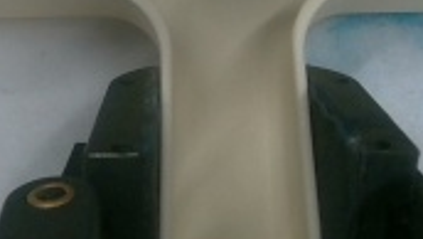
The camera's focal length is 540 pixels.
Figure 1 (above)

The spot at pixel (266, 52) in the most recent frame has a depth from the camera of 107 millimetres.
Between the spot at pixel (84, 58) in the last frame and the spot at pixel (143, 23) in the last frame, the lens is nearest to the spot at pixel (143, 23) in the last frame.
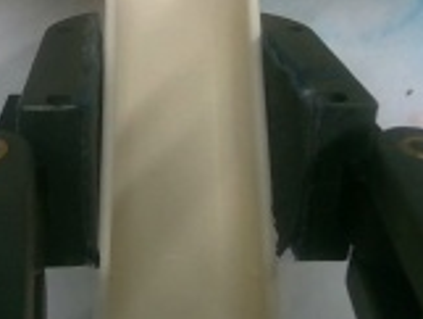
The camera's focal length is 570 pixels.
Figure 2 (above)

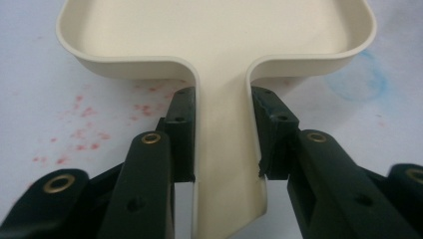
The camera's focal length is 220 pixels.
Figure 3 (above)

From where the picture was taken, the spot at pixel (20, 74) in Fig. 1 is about 115 millimetres away.
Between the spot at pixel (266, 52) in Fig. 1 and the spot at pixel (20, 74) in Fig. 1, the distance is 53 millimetres.
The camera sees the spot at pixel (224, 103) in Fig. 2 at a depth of 102 millimetres.
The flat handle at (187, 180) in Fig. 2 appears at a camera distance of 101 millimetres.
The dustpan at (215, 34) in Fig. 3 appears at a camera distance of 122 millimetres.
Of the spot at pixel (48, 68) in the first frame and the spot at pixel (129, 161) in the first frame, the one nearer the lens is the spot at pixel (129, 161) in the first frame.
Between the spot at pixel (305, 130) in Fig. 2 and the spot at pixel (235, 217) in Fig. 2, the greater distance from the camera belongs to the spot at pixel (235, 217) in Fig. 2.
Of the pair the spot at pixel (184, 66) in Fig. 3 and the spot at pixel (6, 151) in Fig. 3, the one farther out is the spot at pixel (6, 151) in Fig. 3.
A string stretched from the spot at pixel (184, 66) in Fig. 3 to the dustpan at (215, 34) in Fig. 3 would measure 39 millimetres.
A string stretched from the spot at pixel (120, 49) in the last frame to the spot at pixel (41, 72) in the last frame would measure 99 millimetres.
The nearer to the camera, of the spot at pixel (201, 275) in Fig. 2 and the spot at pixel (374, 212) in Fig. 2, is the spot at pixel (374, 212) in Fig. 2.
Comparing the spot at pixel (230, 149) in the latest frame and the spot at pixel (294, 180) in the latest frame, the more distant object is the spot at pixel (230, 149) in the latest frame.
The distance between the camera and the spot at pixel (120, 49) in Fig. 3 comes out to 119 millimetres.
